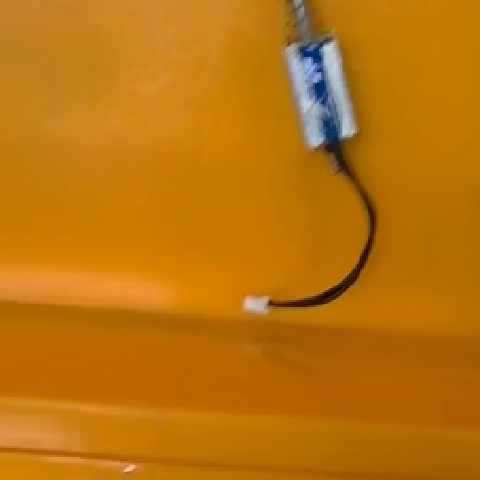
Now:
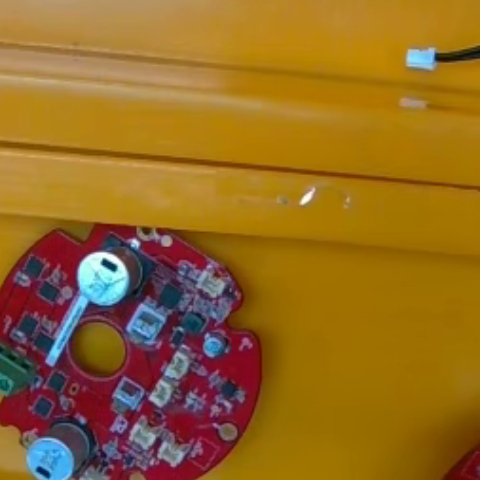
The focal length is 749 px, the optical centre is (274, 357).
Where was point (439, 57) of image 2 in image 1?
[272, 303]
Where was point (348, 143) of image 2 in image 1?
[153, 436]
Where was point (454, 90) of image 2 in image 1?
[289, 326]
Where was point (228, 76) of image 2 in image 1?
[85, 324]
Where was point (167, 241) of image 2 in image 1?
hidden
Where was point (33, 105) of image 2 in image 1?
out of view
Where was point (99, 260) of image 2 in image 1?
out of view
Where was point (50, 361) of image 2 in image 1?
out of view
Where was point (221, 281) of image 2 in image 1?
out of view
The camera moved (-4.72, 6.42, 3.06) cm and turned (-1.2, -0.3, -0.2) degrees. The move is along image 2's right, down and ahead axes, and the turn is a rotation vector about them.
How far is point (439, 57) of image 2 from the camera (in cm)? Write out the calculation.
In image 1: (272, 303)
Lens distortion: small
Without the rotation = (272, 303) rotated by (1.2, 0.3, 0.2) degrees = (276, 287)
Shift in y = 287 - 57 = 230 px
Pixels from centre = 287 - 357 = -70 px
Depth = (focal length * move down - pixels from centre * move ahead) / shift = (749 * 6.42 - (-70) * 3.06) / 230 = (4808.58 - (-214.2)) / 230 = 5022.78 / 230 = 21.8 cm
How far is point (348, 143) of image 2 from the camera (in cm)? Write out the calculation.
In image 1: (153, 436)
Lens distortion: small
Without the rotation = (153, 436) rotated by (1.2, 0.3, 0.2) degrees = (157, 420)
Shift in y = 420 - 143 = 277 px
Pixels from centre = 420 - 357 = 63 px
Depth = (focal length * move down - pixels from centre * move ahead) / shift = (749 * 6.42 - 63 * 3.06) / 277 = (4808.58 - 192.78) / 277 = 4615.8 / 277 = 16.7 cm
